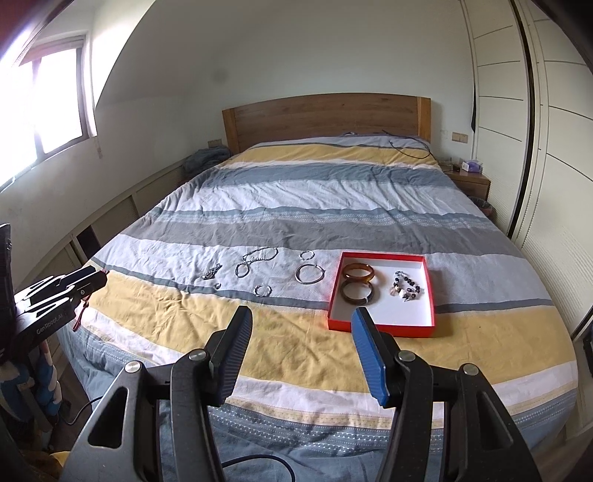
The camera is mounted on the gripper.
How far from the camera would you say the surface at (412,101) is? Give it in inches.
About 55.8 inches

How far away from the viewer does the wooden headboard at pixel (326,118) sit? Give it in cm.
About 168.0 centimeters

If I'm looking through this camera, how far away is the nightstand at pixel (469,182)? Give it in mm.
About 1395 millimeters

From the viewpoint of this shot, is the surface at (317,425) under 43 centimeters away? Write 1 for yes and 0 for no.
1

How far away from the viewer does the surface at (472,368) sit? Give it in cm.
About 6.1 centimeters

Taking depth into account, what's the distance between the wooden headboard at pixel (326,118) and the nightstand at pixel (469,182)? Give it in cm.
About 128.4 centimeters

